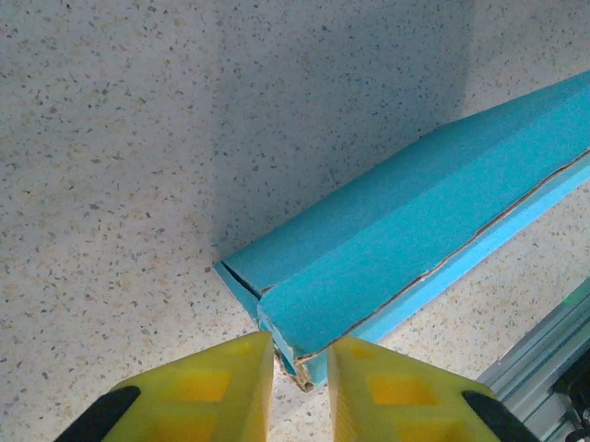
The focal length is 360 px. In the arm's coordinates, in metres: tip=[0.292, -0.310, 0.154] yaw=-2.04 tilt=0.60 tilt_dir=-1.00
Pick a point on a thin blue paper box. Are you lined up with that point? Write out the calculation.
Thin blue paper box: at (353, 266)
Going straight down, the gripper lands at: (299, 352)
Error right in the picture: about 0.016 m
Error up in the picture: about 0.022 m
Picture right, in the arm's axes = (cos(yaw), sin(yaw)) = (cos(-2.04), sin(-2.04)) = (-0.452, -0.892)
Picture up, in the arm's axes = (-sin(yaw), cos(yaw)) = (0.892, -0.452)
Move = error right * picture right + error up * picture up = 0.016 * (-0.452, -0.892) + 0.022 * (0.892, -0.452) = (0.012, -0.024) m
Goal = tip + move = (0.292, -0.310) + (0.012, -0.024) = (0.304, -0.334) m
Length of the move = sqrt(0.012^2 + (-0.024)^2) = 0.027 m
Lined up (within 0.02 m)? 0.027 >= 0.02, so no
